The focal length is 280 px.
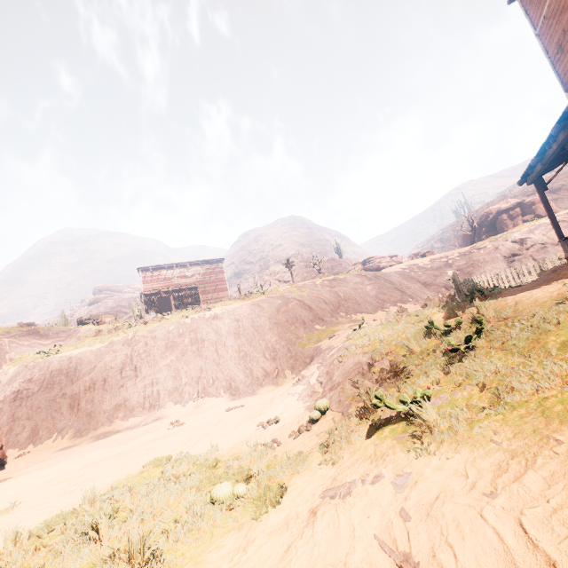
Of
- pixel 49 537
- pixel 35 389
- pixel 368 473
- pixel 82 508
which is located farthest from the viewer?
pixel 35 389

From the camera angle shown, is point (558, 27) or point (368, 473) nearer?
point (368, 473)

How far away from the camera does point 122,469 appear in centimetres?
729

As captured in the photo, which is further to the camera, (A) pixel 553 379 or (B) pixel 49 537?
(B) pixel 49 537

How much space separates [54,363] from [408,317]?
63.4ft

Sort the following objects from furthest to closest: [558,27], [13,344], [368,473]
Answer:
1. [13,344]
2. [558,27]
3. [368,473]

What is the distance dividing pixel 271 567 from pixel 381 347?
521 centimetres

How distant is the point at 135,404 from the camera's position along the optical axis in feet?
49.0

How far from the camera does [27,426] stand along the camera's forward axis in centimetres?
1402

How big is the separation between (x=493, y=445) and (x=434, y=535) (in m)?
0.95

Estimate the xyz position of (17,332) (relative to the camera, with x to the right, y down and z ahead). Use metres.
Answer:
(-21.17, 3.84, 22.55)

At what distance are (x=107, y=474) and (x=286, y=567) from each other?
671cm

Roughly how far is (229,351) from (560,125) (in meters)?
16.6

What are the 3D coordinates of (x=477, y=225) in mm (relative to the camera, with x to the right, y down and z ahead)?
(27334, -8194, 40031)

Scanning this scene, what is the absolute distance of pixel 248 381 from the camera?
15.4m

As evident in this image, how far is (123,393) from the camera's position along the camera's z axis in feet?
50.5

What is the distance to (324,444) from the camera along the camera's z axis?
185 inches

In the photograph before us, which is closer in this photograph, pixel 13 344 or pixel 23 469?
pixel 23 469

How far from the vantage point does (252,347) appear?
17.4 metres

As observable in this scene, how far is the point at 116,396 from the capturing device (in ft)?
50.2

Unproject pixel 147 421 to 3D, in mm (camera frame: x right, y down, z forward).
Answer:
(-6435, 6476, 13414)

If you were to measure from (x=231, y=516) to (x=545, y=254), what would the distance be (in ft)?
95.6

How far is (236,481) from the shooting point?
4.90 metres
